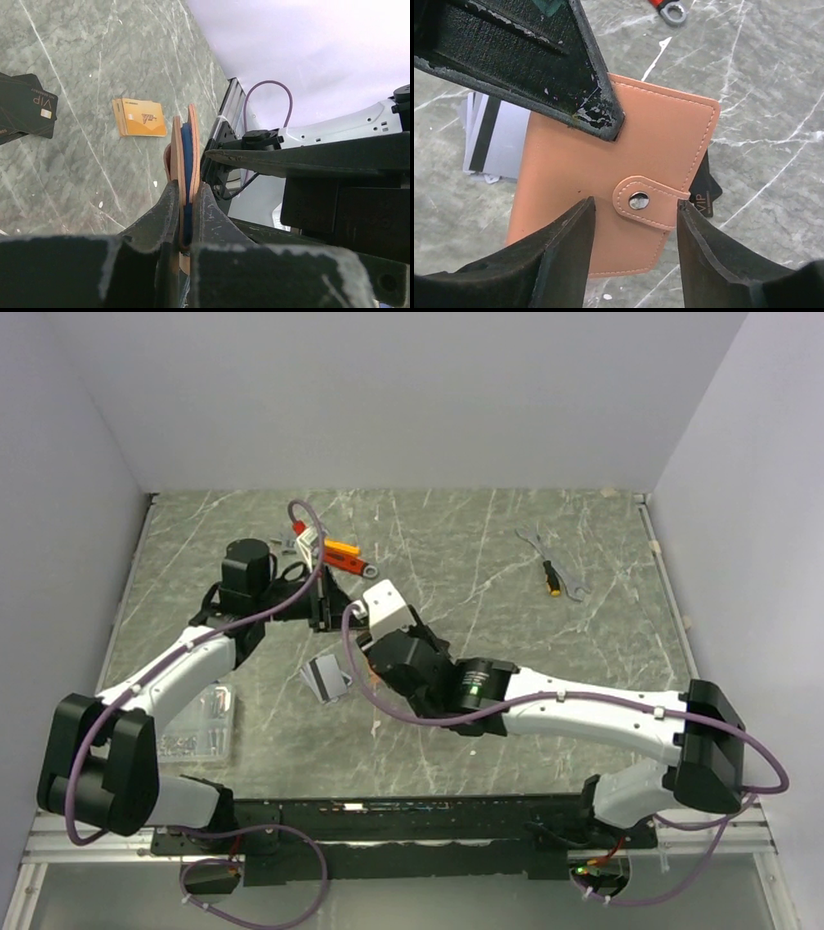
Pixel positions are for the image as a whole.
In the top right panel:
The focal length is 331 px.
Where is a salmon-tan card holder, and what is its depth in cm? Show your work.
Position in the image: (622, 173)
Edges: (522, 155), (687, 197)
Span in the image = √((687 − 522)² + (197 − 155)²) = 170 px
Physical span ≈ 7.6 cm
Depth = focal length × physical span ÷ span in the image = 331 × 7.6 ÷ 170 = 14.8 cm
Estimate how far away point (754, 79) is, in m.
0.427
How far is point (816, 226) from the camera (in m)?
0.399
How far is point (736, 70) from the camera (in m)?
0.424
